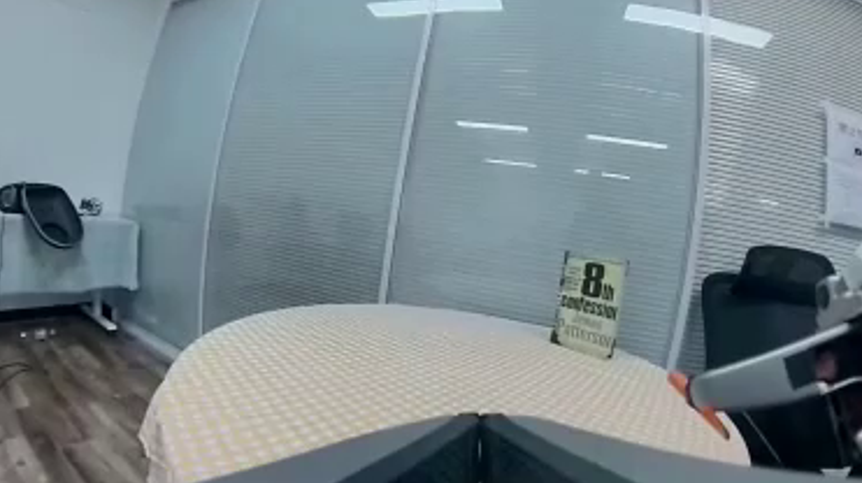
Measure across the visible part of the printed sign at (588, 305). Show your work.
Physical span ~ 15.3 cm
Endpoints: (559, 301), (619, 311)
Span in pixels = sqrt((619 - 559)**2 + (311 - 301)**2) = 61 px
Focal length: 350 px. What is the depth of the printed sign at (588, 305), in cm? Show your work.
Depth = focal length * physical span / span in pixels = 350 * 15.3 / 61 = 87.8 cm
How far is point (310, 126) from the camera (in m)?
1.456
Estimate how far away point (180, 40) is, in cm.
175.6
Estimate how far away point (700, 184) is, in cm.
108.1
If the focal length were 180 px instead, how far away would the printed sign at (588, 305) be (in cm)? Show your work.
Depth = focal length * physical span / span in pixels = 180 * 15.3 / 61 = 45.1 cm
